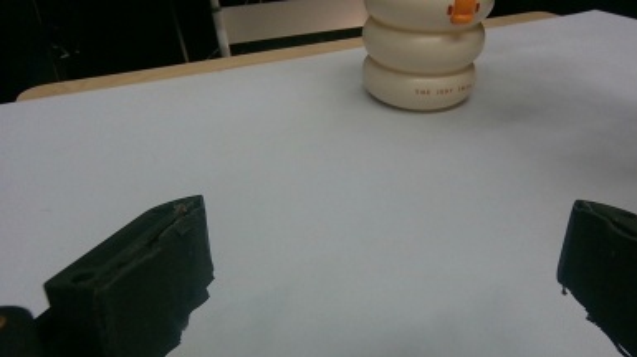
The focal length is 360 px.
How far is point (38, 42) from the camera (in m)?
1.049
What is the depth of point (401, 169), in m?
0.249
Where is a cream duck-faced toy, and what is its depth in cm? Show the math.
Location: (422, 33)
Endpoints: (368, 55), (477, 55)
Span in pixels = 477 - 368 = 109 px
Physical span ≈ 8.7 cm
Distance from the camera = focal length · physical span / span in pixels = 360 · 8.7 / 109 = 28.7 cm
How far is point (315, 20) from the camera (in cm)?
172.6
